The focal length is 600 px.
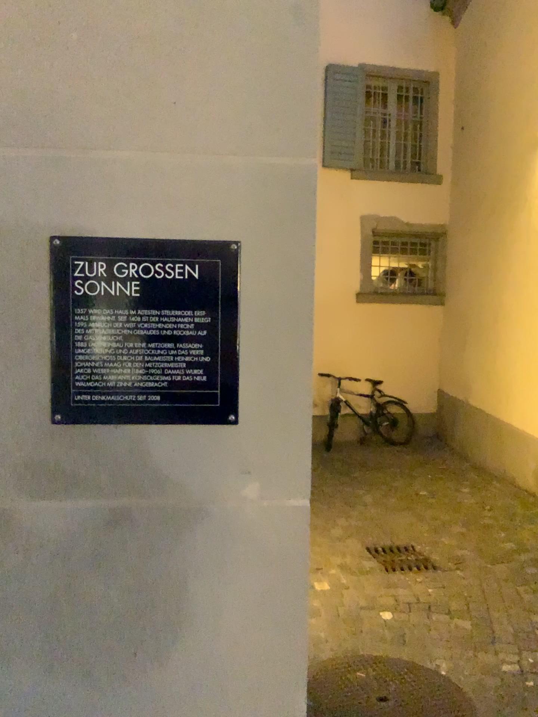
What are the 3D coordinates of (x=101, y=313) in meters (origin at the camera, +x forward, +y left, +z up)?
(0.89, 0.25, 0.06)

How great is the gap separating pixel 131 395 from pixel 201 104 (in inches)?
17.5

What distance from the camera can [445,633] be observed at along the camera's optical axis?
292 centimetres

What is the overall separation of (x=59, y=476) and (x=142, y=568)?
191 mm

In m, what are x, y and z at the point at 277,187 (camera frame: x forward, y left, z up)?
(0.90, -0.01, 0.24)

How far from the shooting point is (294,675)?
946mm

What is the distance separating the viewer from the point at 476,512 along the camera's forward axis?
190 inches

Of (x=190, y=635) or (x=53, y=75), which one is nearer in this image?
(x=53, y=75)

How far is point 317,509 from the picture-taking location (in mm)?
4949

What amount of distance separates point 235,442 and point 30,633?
0.43m

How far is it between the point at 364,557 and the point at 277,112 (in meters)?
3.53

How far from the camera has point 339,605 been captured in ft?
10.5

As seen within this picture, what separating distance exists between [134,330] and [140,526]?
300mm

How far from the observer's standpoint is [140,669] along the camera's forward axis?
0.93 m

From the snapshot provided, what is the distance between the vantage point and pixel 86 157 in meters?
0.88

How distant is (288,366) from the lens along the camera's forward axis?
912mm

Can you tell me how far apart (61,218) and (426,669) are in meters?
2.52

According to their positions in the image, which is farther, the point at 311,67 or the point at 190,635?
the point at 190,635

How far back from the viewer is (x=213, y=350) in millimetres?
903

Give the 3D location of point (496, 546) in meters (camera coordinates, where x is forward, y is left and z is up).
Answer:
(4.08, -1.55, -1.33)
